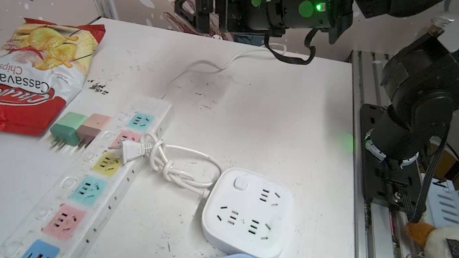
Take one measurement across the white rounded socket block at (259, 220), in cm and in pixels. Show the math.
True size ≈ 10.1 cm
Opposite edges: (207, 198), (291, 234)
Apparent size = √((291 - 207)² + (234 - 198)²) = 91 px
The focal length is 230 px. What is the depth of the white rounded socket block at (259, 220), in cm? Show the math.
Depth = focal length · true size / apparent size = 230 · 10.1 / 91 = 25.5 cm
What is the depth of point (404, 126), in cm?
30.5
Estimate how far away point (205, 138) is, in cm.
38.8
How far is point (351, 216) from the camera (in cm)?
30.1
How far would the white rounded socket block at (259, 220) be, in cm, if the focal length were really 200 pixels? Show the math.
Depth = focal length · true size / apparent size = 200 · 10.1 / 91 = 22.2 cm
